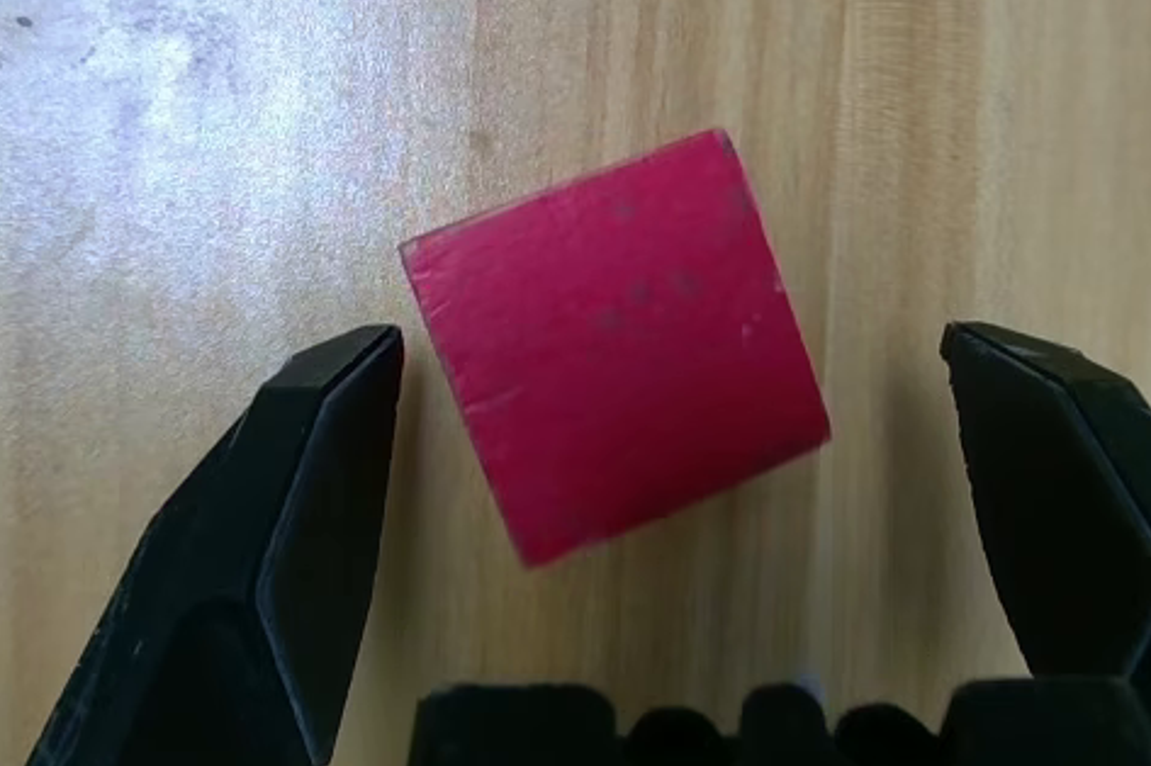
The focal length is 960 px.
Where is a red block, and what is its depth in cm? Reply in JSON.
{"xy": [612, 322], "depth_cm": 10.5}
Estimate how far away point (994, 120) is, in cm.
15.5
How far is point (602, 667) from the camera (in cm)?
14.7
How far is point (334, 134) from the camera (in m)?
0.14
